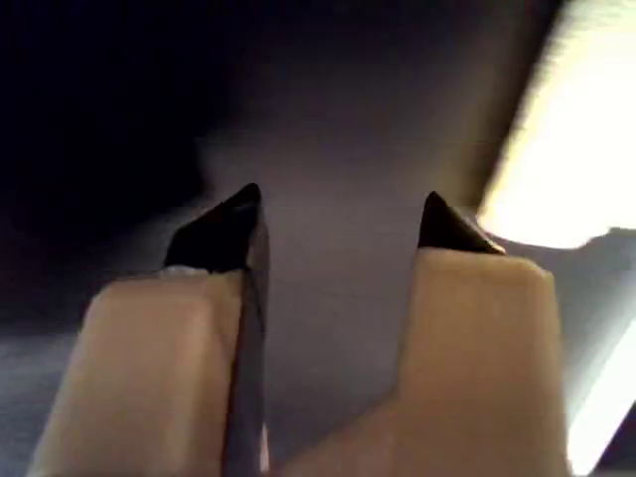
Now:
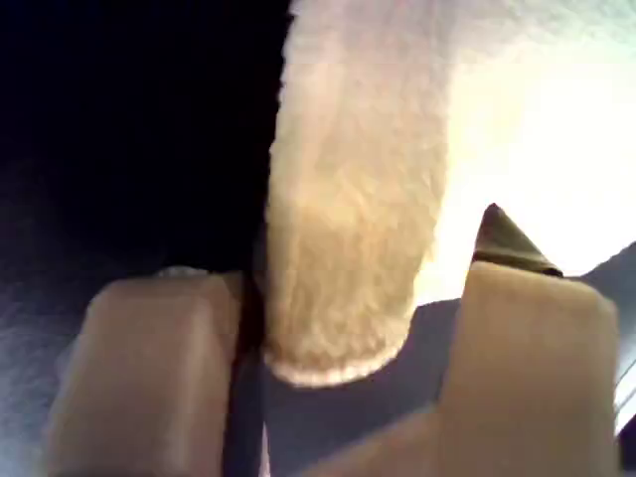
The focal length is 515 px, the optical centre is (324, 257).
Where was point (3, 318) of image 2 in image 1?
out of view
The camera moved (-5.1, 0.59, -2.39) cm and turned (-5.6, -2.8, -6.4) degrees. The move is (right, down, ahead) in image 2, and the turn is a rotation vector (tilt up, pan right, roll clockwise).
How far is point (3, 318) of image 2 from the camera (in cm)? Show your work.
Same point in image 1: out of view, so can't triangulate
Depth by eye ~ 15.0 cm
